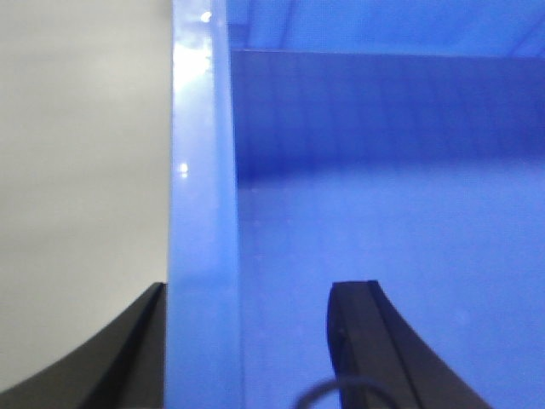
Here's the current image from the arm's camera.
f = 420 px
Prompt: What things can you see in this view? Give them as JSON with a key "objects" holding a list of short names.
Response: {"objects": ["blue bin", "black gripper fingers", "dark cable-like curve", "pale grey-beige surface"]}

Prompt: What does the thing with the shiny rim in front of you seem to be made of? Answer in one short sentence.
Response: It seems to be made of smooth plastic.

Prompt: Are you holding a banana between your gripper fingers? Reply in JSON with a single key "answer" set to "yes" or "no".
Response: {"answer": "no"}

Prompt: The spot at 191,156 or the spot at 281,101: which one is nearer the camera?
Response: the spot at 191,156

